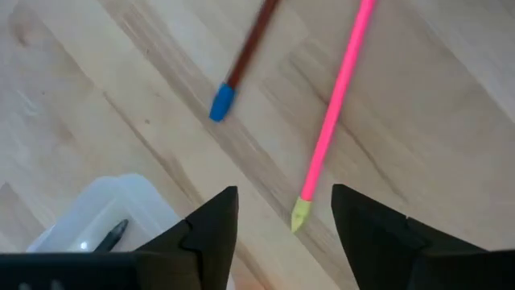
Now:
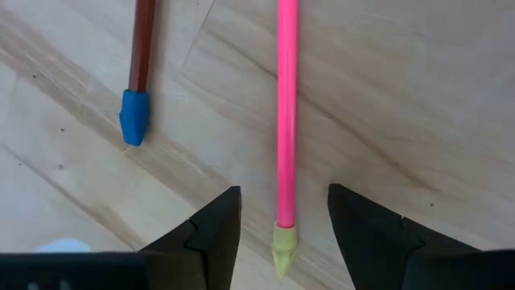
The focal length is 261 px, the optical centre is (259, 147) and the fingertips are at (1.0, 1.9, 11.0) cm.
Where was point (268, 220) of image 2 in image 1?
[293, 192]
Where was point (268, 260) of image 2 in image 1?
[283, 220]
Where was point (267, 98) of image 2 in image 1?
[315, 114]
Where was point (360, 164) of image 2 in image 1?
[364, 172]
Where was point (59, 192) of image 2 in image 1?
[139, 139]
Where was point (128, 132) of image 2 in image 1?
[215, 111]
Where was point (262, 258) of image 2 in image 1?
[279, 217]
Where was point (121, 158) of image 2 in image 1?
[199, 127]
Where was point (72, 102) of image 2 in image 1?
[172, 77]
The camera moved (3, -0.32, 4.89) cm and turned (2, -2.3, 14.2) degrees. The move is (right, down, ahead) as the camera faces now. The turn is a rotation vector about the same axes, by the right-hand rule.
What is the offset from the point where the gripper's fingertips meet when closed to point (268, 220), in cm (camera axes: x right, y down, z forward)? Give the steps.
In image 1: (293, 192)
Lens distortion: small
Corrected for the turn = (293, 192) rotated by (-2, 2.3, -14.2) degrees = (315, 191)
Disparity in x = 315 − 268 = 47 px
Pixels from centre = 315 − 259 = 56 px
Depth = (focal length × move right − pixels from centre × move ahead) ÷ disparity = (261 × 3 − 56 × 4.89) ÷ 47 = (783 − 273.84) ÷ 47 = 509.16 ÷ 47 = 10.8 cm
Right of the camera = (x − centre x) × depth ÷ focal length = (268 − 259) × 10.8 ÷ 261 = 0.4 cm
Down from the camera = (y − centre y) × depth ÷ focal length = (220 − 147) × 10.8 ÷ 261 = 3.0 cm
From the fingertips = (right, down, depth) − fingertips = (0.4, 3.0, 10.8) − (1.0, 1.9, 11.0) = (-0.6, 1.1, -0.2) cm
Is that point where the fingertips would close? yes
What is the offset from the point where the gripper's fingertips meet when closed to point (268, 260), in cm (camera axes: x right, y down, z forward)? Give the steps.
In image 1: (283, 220)
Lens distortion: small
Corrected for the turn = (283, 220) rotated by (-2, 2.3, -14.2) degrees = (312, 221)
Disparity in x = 312 − 268 = 44 px
Pixels from centre = 312 − 259 = 53 px
Depth = (focal length × move right − pixels from centre × move ahead) ÷ disparity = (261 × 3 − 53 × 4.89) ÷ 44 = (783 − 259.17) ÷ 44 = 523.83 ÷ 44 = 11.9 cm
Right of the camera = (x − centre x) × depth ÷ focal length = (268 − 259) × 11.9 ÷ 261 = 0.4 cm
Down from the camera = (y − centre y) × depth ÷ focal length = (260 − 147) × 11.9 ÷ 261 = 5.2 cm
From the fingertips = (right, down, depth) − fingertips = (0.4, 5.2, 11.9) − (1.0, 1.9, 11.0) = (-0.6, 3.3, 0.9) cm
Is that point where the fingertips would close? no
